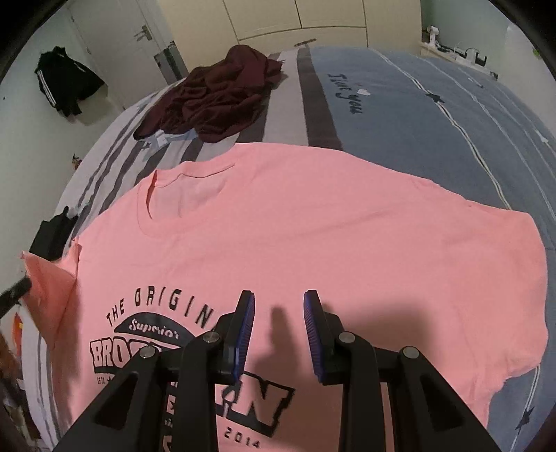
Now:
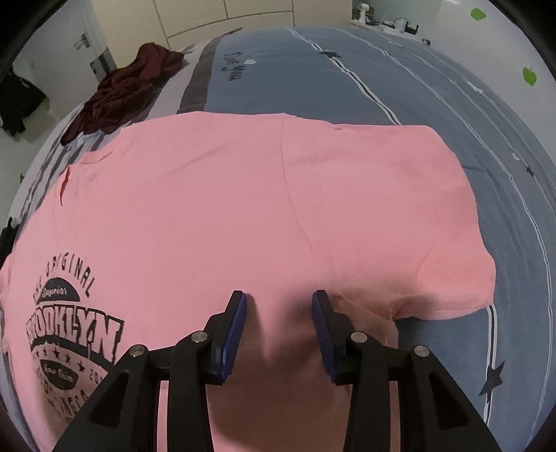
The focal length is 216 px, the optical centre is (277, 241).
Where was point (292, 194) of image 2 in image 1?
[448, 273]
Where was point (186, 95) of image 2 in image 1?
[309, 120]
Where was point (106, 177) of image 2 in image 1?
[233, 204]
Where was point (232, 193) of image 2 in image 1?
[406, 266]
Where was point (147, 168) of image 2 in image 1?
[298, 210]
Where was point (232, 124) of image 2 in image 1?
[386, 180]
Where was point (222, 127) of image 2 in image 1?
[377, 181]
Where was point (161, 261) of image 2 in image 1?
hidden
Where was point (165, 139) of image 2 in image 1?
[311, 177]
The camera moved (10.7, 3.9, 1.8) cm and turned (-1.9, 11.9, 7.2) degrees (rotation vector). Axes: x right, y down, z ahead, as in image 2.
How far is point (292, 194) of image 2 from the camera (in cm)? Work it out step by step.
Same point in image 1: (448, 273)
Lens distortion: too large to triangulate
Depth by eye ≈ 15.1 cm
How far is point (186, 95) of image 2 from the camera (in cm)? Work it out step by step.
Same point in image 1: (309, 120)
Lens distortion: too large to triangulate
Depth by eye ≈ 25.8 cm
